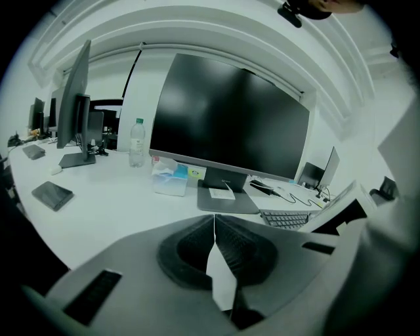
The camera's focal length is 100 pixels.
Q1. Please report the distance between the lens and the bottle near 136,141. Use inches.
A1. Around 14.2 inches.

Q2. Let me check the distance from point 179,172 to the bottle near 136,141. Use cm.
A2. It's about 26.0 centimetres.

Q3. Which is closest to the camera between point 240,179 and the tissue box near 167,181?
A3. The tissue box near 167,181.

